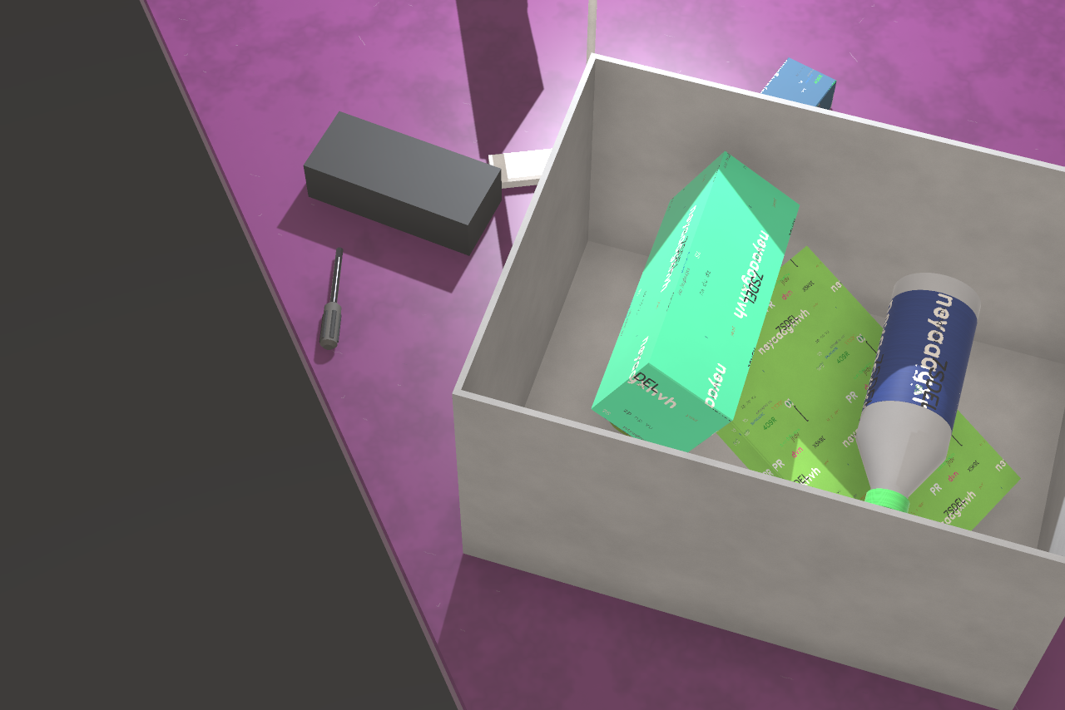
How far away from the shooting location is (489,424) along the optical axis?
3.897 ft

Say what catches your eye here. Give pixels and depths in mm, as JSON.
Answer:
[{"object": "bottle", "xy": [915, 385], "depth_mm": 1284}, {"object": "block", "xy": [403, 182], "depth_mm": 1490}]

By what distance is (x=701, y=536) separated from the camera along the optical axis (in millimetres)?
1221

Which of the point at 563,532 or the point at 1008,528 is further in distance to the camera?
the point at 1008,528

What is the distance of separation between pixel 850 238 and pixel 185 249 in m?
1.193

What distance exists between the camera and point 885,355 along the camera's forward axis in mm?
1311

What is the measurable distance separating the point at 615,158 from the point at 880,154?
8.13 inches

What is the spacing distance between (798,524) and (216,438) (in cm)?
118.8

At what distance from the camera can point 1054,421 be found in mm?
1413

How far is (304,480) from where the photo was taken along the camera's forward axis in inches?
86.36

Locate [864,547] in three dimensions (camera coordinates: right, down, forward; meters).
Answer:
(0.208, 0.120, 1.165)

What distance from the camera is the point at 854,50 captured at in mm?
1621

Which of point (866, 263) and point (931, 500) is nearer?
point (931, 500)

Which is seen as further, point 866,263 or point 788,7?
point 788,7

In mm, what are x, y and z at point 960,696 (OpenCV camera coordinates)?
(296, 236, 1292)

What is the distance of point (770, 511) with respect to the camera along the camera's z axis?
116.6cm

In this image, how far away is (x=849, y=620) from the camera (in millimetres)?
1252

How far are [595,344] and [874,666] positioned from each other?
1.089ft
